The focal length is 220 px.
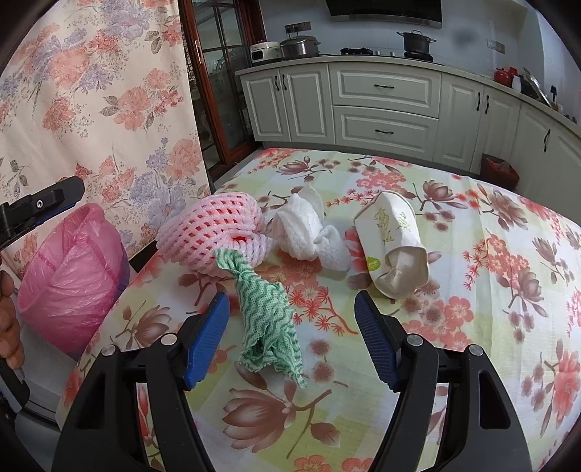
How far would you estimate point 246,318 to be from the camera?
0.486 ft

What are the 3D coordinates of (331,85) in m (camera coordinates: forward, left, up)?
(1.244, -0.270, 1.047)

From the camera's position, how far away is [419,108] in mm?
1061

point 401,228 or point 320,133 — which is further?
point 320,133

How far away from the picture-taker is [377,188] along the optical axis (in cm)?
27.5

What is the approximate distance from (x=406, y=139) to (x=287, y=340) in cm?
156.1

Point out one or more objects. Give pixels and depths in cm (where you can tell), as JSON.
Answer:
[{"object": "bin", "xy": [69, 276]}, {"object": "floral table", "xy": [484, 312]}, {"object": "crushed paper cup", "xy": [394, 240], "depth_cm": 15.6}, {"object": "green wavy cloth", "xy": [268, 320], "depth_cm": 14.2}, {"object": "crumpled white tissue", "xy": [308, 232], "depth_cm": 18.4}, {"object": "pink foam fruit net", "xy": [214, 232]}]

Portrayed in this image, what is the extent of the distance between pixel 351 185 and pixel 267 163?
0.161 meters

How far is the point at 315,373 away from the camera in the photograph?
13.8 cm

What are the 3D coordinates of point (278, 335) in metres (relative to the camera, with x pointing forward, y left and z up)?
(0.138, 0.009, -0.063)

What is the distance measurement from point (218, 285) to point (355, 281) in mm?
129

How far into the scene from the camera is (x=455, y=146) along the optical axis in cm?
109.0

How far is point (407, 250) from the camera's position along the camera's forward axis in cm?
14.5

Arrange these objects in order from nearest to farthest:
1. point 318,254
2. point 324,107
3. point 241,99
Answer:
point 318,254 < point 324,107 < point 241,99

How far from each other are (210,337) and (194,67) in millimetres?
1945

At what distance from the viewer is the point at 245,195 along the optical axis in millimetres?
195

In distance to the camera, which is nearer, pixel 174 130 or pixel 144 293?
pixel 144 293

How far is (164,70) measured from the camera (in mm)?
389
